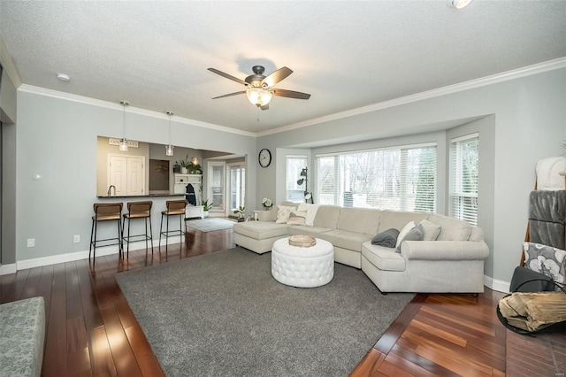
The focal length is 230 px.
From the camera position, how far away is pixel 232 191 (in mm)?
9414

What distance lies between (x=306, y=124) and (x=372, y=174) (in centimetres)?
190

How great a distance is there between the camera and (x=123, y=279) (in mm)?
3186

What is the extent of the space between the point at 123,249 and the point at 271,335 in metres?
3.81

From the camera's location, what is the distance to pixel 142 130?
462cm

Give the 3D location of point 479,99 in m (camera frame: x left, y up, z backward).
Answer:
(-2.69, 1.22, -3.15)

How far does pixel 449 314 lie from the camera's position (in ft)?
7.89

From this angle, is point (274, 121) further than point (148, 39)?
Yes

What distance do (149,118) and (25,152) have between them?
1921 millimetres

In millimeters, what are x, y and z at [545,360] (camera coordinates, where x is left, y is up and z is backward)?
(-1623, -1065, -1423)

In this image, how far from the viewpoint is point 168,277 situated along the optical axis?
3.27 meters

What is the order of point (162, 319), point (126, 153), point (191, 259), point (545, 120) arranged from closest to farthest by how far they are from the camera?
point (162, 319) → point (545, 120) → point (191, 259) → point (126, 153)

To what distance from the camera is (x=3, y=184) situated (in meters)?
3.33

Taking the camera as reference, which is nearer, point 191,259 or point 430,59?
point 430,59

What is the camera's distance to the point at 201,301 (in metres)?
2.60

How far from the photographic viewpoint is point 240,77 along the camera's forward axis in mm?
3076

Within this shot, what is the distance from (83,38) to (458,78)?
4.42 meters

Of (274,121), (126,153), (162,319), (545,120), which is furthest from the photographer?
(126,153)

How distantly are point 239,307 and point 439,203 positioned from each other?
3.80 meters

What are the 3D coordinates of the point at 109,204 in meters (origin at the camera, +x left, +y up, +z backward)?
(2.97, -0.28, -3.93)

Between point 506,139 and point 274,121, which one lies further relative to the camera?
point 274,121

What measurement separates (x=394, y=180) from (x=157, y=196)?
16.5 feet

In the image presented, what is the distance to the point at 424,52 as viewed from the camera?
2.49 meters
